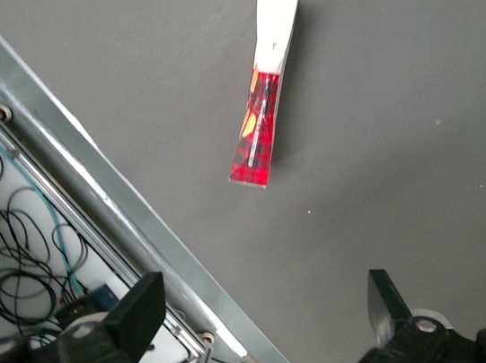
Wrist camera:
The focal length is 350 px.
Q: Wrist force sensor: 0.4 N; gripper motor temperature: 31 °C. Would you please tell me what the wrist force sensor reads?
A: The wrist force sensor reads 0.4 N.
Q: How far do the arm's fingertips sit from the thin red-and-white strip seen at (264, 79)?
A: 219 mm.
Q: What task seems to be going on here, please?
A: The gripper seems to be positioned to pick up the narrow packet-like item from the grey surface, though it isn't holding it yet.
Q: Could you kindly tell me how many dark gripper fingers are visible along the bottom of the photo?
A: Two gripper fingers.
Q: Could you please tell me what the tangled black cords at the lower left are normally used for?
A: They look like cables, which normally carry electrical power or data.
